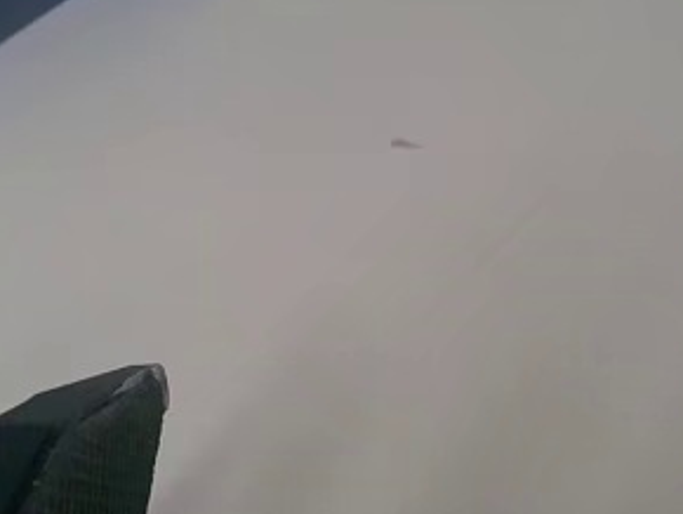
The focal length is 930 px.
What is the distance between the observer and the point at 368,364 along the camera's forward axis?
0.172m

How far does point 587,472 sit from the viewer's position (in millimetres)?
155

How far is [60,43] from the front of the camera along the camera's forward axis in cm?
23.6

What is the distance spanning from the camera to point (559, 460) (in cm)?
15.7

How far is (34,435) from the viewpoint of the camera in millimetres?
77

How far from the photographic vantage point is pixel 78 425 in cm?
8.0

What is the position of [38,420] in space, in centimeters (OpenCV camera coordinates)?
(-2.6, 1.4, 8.0)

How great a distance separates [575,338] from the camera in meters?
0.174

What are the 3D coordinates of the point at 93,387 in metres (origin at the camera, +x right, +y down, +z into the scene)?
(-0.024, 0.013, 0.093)

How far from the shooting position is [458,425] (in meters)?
0.163

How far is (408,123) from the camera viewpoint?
217mm
